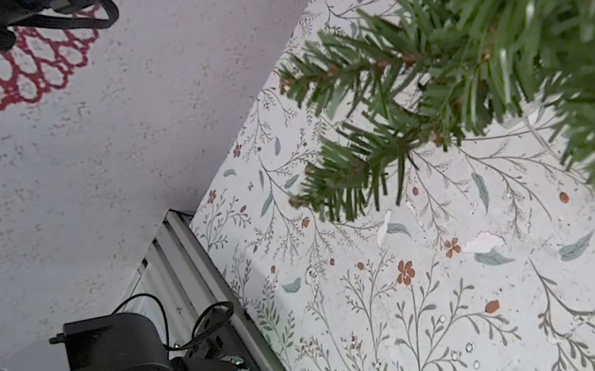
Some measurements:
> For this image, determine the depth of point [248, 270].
Point [248, 270] sits about 54.5 cm away.
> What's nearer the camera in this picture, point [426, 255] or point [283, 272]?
It's point [426, 255].
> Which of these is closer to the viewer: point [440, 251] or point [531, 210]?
That would be point [531, 210].
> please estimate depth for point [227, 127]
Estimated at 73.7 cm.
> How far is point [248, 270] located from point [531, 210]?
My estimate is 32.7 cm.
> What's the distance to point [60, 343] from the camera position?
Looks like 41.0 cm.
